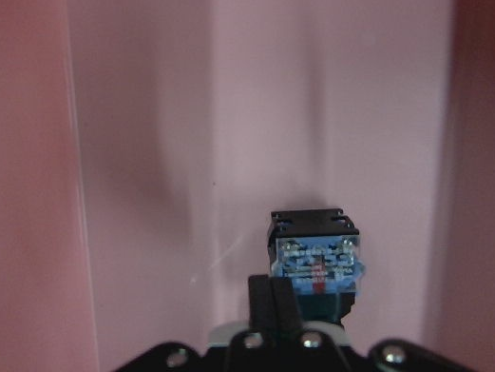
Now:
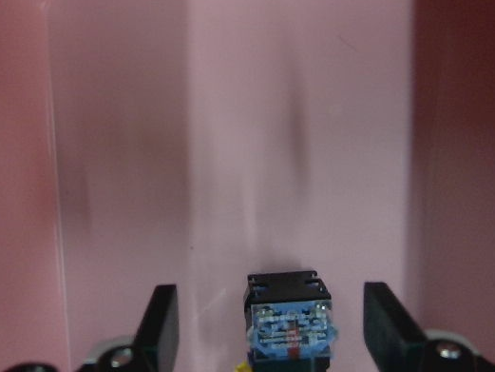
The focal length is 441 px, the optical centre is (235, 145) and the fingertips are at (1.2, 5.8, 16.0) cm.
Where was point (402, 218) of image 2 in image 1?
[435, 156]
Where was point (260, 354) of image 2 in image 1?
[285, 288]
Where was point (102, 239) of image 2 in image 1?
[122, 172]
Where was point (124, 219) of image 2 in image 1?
[146, 154]
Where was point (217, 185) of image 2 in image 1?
[241, 119]
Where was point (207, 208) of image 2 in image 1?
[231, 144]
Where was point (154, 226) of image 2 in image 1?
[176, 163]
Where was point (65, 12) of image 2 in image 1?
out of view
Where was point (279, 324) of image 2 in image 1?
[305, 259]
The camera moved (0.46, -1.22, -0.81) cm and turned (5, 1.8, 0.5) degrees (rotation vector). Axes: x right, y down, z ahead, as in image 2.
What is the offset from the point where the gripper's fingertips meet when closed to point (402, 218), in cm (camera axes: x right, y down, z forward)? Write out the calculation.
Match in image 1: (435, 156)
Lens distortion: small
Without the rotation = (435, 156) rotated by (-5, -1.8, -0.5) degrees = (420, 193)
Shift in y = 193 − 218 = -25 px
Pixels from centre = 193 − 145 = 48 px
Depth = (focal length × move down − pixels from centre × move ahead) ÷ shift = (441 × (-1.22) − 48 × (-0.81)) ÷ (-25) = (-538.02 − (-38.88)) ÷ (-25) = -499.14 ÷ (-25) = 20.0 cm
Right of the camera = (x − centre x) × depth ÷ focal length = (402 − 235) × 20.0 ÷ 441 = 7.6 cm
Down from the camera = (y − centre y) × depth ÷ focal length = (218 − 145) × 20.0 ÷ 441 = 3.3 cm
From the fingertips = (right, down, depth) − fingertips = (7.6, 3.3, 20.0) − (1.2, 5.8, 16.0) = (6.4, -2.5, 4.0) cm
Between the fingers? no
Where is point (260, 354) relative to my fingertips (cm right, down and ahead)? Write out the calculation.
Match in image 1: (285, 288)
Lens distortion: small
Without the rotation = (285, 288) rotated by (-5, -1.8, -0.5) degrees = (274, 331)
Shift in y = 331 − 354 = -23 px
Pixels from centre = 331 − 145 = 186 px
Depth = (focal length × move down − pixels from centre × move ahead) ÷ shift = (441 × (-1.22) − 186 × (-0.81)) ÷ (-23) = (-538.02 − (-150.66)) ÷ (-23) = -387.36 ÷ (-23) = 16.8 cm
Right of the camera = (x − centre x) × depth ÷ focal length = (260 − 235) × 16.8 ÷ 441 = 1.0 cm
Down from the camera = (y − centre y) × depth ÷ focal length = (354 − 145) × 16.8 ÷ 441 = 8.0 cm
From the fingertips = (right, down, depth) − fingertips = (1.0, 8.0, 16.8) − (1.2, 5.8, 16.0) = (-0.2, 2.2, 0.8) cm
Between the fingers? no
